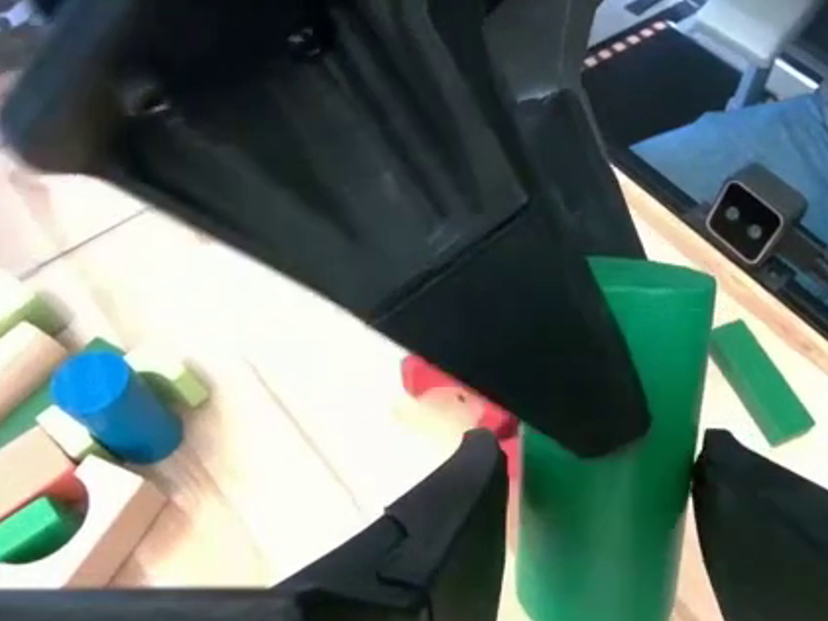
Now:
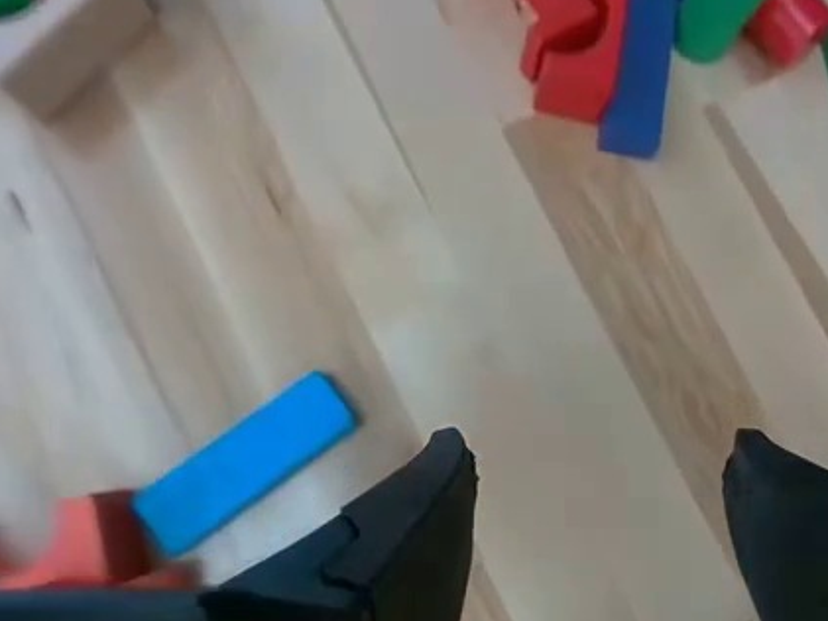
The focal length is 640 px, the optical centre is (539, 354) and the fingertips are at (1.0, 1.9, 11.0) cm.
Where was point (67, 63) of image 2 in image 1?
[105, 563]
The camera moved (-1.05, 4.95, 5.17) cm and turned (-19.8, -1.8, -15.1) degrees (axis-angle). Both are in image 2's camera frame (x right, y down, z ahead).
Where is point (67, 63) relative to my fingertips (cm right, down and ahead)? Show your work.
Same point in image 1: (105, 563)
Lens distortion: small
Without the rotation = (105, 563) rotated by (19.8, 1.8, 15.1) degrees = (133, 224)
Parallax in y = 224 − 63 = 161 px
Pixels from centre = 224 − 354 = -130 px
Depth = (focal length × move down − pixels from centre × move ahead) / parallax = (640 × 4.95 − (-130) × 5.17) / 161 = (3168 − (-672.1)) / 161 = 3840.1 / 161 = 23.9 cm
Right of the camera ≈ -17.9 cm
Down from the camera ≈ -11.0 cm
Offset = (right, down, depth) − fingertips = (-17.9, -11.0, 23.9) − (1.0, 1.9, 11.0) = (-18.9, -12.9, 12.9) cm
Between the fingers? no
